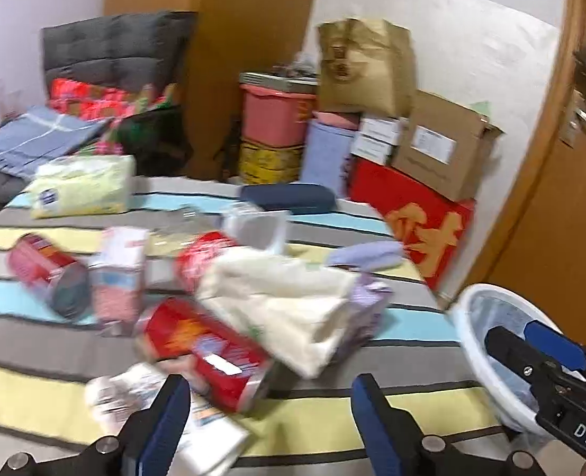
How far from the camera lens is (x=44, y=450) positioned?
12.1 cm

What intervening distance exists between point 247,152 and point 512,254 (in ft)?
3.16

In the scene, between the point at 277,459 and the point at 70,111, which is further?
the point at 70,111

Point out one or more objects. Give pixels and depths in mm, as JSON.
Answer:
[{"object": "red can", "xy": [206, 356], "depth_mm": 169}, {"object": "cream cloth bag", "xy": [282, 305], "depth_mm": 196}, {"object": "pink carton", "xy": [118, 276], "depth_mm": 185}]

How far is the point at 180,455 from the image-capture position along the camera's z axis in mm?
142

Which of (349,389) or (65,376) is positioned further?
(349,389)

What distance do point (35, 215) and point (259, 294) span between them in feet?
1.09

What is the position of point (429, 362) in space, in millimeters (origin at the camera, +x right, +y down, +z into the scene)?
(125, 107, 260)

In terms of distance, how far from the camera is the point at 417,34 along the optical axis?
89.1 centimetres

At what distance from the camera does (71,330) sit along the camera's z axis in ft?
0.67

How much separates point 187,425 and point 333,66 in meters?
0.97

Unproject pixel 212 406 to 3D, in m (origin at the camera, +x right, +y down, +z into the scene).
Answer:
(-0.047, 0.096, 0.165)

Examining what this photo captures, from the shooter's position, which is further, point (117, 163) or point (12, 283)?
point (117, 163)

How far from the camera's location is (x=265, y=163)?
3.634 ft

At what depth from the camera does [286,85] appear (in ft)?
3.08

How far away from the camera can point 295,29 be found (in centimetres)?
108.8

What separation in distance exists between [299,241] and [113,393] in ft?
0.91

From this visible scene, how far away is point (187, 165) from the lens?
1.06 meters
